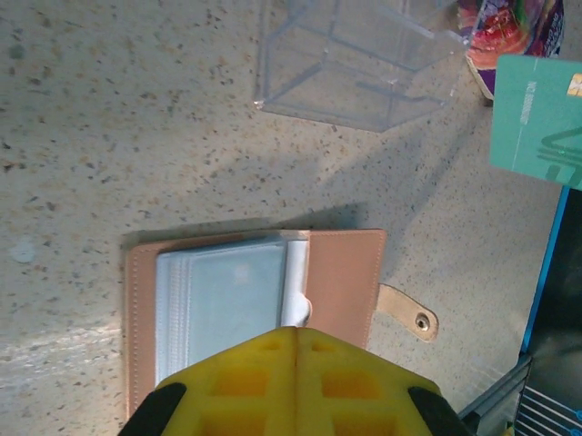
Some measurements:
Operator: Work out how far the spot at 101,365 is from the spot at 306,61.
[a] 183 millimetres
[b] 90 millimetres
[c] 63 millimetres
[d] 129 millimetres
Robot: [a]
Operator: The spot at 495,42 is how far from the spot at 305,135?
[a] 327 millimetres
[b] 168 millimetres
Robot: [b]
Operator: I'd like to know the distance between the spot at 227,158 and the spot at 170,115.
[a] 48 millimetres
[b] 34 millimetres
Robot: [b]
